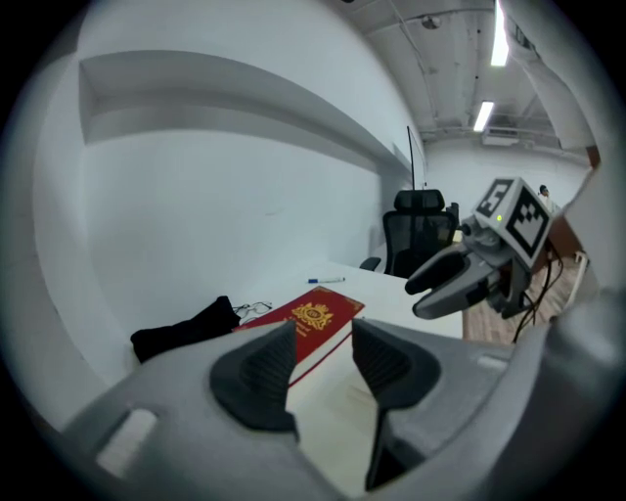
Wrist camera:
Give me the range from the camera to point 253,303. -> 0.440 m.
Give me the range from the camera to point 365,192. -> 0.976 m.
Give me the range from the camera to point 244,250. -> 0.444 m.
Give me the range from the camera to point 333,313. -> 0.316 m.
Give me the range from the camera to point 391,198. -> 1.428 m.
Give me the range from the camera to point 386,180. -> 1.271 m.
